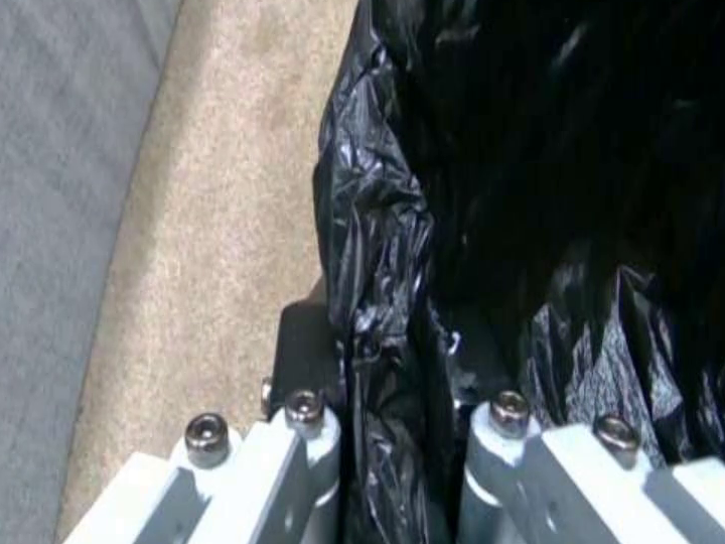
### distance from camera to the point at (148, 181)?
18.3 in.

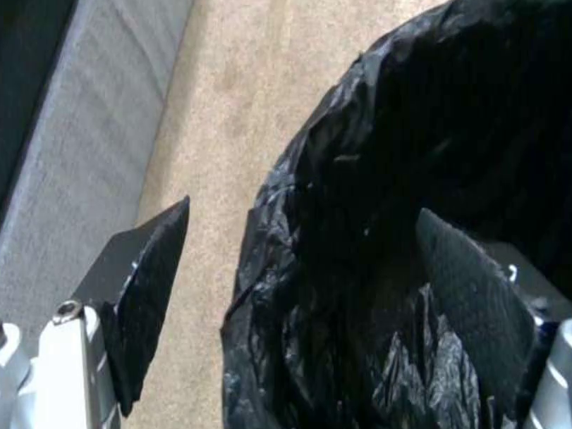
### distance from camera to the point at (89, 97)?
15.4 in.

